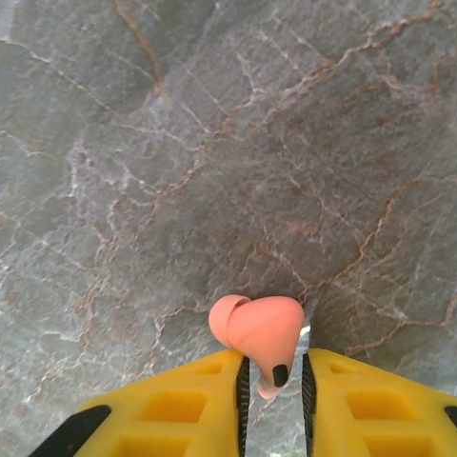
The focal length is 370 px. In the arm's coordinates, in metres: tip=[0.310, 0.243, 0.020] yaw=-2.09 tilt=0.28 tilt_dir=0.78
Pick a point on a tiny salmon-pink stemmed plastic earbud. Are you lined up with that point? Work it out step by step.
Tiny salmon-pink stemmed plastic earbud: pixel (262, 327)
Spot straight below the gripper: (276, 365)
Gap right in the picture ≈ -0.001 m
Gap up in the picture ≈ 0.016 m
Picture right, in the arm's axes = (cos(yaw), sin(yaw)) = (cos(-2.09), sin(-2.09)) = (-0.496, -0.868)
Picture up, in the arm's axes = (-sin(yaw), cos(yaw)) = (0.868, -0.496)
Move = gap right × picture right + gap up × picture up = -0.001 × (-0.496, -0.868) + 0.016 × (0.868, -0.496) = (0.014, -0.007) m
New position = tip + move = (0.310, 0.243) + (0.014, -0.007) = (0.324, 0.236) m
Distance to move = √(0.014² + (-0.007)²) = 0.016 m
Lined up (within 0.02 m)? 0.016 < 0.02, so yes
